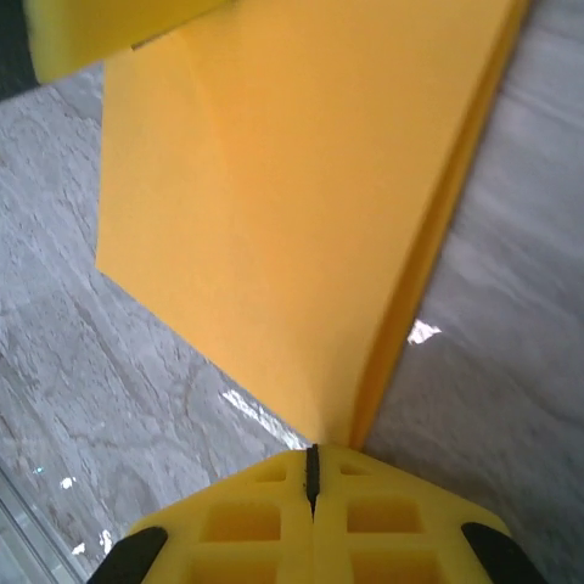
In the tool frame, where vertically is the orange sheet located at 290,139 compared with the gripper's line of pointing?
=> up: 2.4 in
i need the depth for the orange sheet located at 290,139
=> 3.2 in
